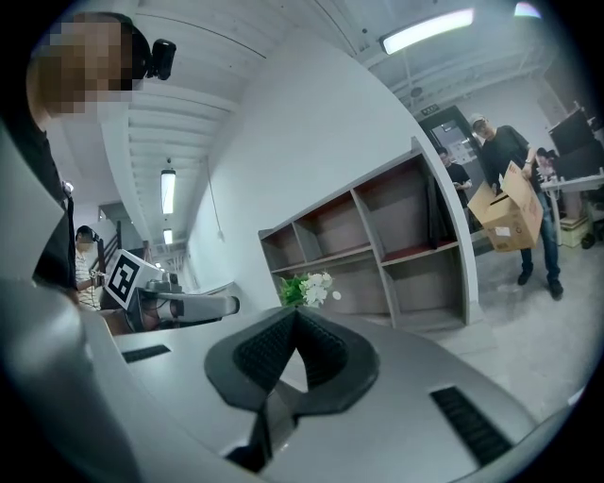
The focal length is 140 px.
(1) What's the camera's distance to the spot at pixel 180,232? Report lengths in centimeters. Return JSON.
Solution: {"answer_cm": 360.4}
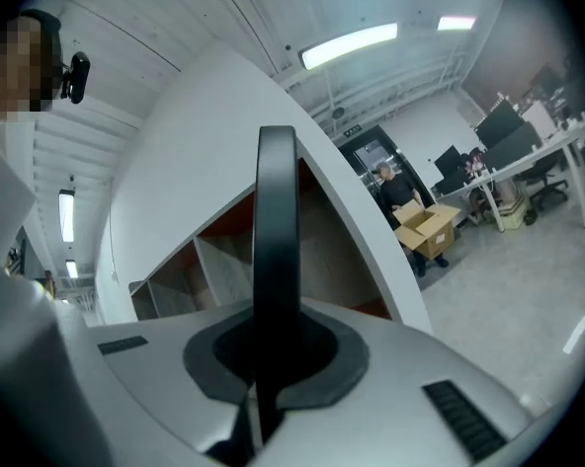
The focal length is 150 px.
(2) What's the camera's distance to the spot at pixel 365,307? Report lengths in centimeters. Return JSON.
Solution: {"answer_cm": 26.3}
